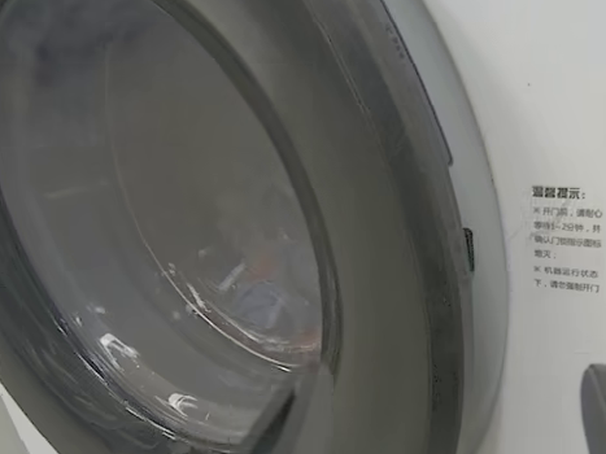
Q: Between the spot at (533, 315) and the spot at (187, 372), how much farther out is the latter?
A: 24 cm
Q: How much distance separates the camera from the washing machine at pixel (567, 9)?
A: 21 cm
Q: In terms of distance to the camera, which is greater: the spot at (535, 44) or the spot at (470, 440)?
A: The spot at (470, 440)
Q: Camera-to-spot at (452, 346) range?
A: 24 cm
Q: In this photo, does the spot at (388, 256) lie less than 60 cm from the point the shot was taken from? (Y/N)
A: Y
